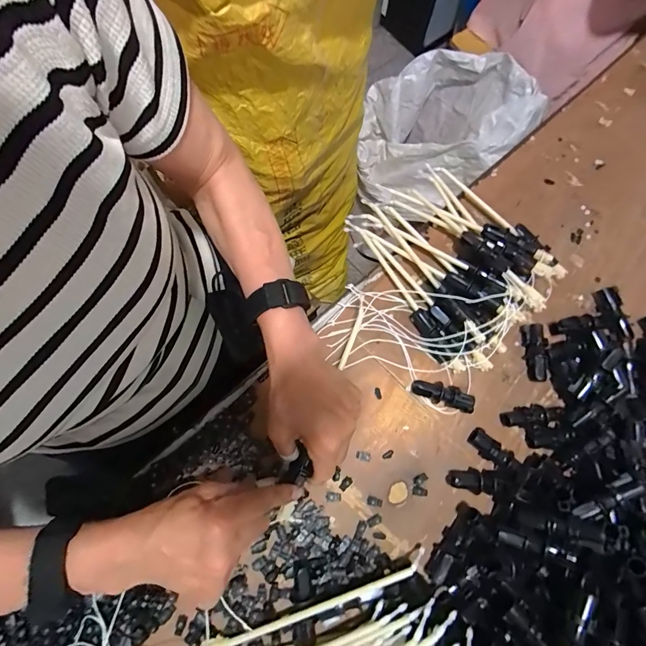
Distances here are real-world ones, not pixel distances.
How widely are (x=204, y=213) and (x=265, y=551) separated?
13.12 inches

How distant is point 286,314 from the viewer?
304 millimetres

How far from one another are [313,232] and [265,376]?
0.519 m

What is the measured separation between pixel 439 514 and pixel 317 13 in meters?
0.546

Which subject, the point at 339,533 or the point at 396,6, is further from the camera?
the point at 396,6

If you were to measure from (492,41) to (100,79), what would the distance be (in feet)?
2.990

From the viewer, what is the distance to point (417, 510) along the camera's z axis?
1.240ft

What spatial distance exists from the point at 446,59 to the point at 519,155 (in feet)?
1.354

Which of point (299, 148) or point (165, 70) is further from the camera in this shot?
point (299, 148)

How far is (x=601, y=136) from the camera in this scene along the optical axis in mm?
513

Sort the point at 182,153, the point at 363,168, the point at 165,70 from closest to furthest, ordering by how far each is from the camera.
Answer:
1. the point at 165,70
2. the point at 182,153
3. the point at 363,168

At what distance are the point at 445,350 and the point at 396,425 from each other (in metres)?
0.100

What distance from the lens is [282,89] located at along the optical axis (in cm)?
44.9

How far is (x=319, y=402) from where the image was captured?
11.82 inches

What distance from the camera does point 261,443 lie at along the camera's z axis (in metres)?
0.380

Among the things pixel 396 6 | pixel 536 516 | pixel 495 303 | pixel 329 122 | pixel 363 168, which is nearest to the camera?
pixel 536 516

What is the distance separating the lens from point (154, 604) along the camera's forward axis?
0.333 m

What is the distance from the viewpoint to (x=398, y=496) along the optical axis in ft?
1.253

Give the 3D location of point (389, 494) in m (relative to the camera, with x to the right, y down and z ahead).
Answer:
(0.071, 0.182, 0.382)

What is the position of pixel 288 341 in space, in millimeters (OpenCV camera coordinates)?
(-30, 15, 305)

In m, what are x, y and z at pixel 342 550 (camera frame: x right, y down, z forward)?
(0.020, 0.231, 0.365)

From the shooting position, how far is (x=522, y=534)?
337mm
